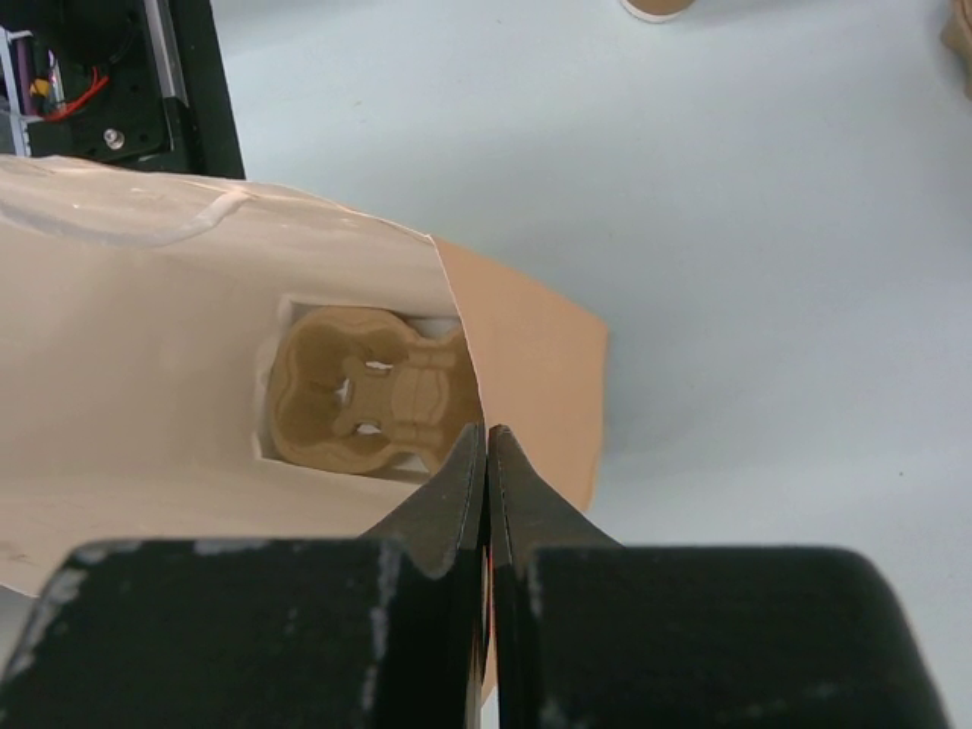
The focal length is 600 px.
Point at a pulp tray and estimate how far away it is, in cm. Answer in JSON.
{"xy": [365, 397], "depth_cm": 39.8}
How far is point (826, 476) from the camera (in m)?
0.420
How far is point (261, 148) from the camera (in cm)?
45.2
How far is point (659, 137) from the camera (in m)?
0.442
